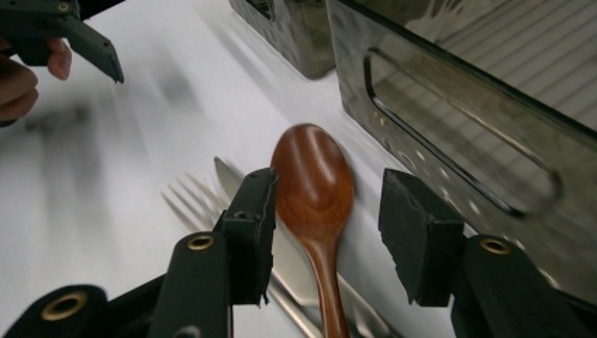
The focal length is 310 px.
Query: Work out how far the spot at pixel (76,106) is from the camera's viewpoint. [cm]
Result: 27.3 cm
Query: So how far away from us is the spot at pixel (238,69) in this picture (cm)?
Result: 24.2 cm
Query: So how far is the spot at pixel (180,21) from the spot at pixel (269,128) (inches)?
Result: 7.8 in
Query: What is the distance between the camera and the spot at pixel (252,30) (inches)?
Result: 10.6 in
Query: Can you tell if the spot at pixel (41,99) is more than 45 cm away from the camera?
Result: no
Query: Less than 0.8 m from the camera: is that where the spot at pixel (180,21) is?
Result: yes
